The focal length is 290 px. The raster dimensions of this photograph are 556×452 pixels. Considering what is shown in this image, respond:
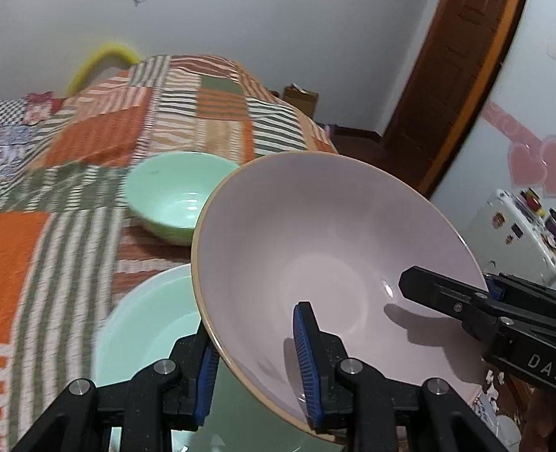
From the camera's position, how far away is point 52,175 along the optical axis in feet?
1.07

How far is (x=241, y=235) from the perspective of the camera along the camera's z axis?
5.35 inches

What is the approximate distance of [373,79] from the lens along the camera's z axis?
1971 mm

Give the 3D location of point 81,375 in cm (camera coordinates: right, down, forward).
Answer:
(-15.1, 11.5, 16.3)

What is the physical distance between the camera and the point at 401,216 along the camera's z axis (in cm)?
17.5

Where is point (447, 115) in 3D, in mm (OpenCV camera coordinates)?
(1229, -803, 1725)

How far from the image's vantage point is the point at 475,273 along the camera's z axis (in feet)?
0.47

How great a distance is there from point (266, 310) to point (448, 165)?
1466 millimetres

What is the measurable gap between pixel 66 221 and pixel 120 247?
3.58 inches

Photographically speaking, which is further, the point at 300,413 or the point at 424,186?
the point at 424,186

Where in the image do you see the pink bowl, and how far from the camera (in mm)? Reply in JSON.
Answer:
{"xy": [335, 260], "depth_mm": 175}

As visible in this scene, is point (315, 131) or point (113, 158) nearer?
point (113, 158)

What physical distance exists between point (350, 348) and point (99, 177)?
15.42 inches

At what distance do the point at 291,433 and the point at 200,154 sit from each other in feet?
1.05

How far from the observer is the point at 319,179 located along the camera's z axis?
17.1 centimetres

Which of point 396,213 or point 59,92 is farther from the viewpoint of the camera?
point 59,92

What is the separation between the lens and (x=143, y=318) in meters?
0.20

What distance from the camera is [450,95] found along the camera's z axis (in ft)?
5.45

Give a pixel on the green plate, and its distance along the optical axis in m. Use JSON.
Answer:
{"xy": [146, 326], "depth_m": 0.196}
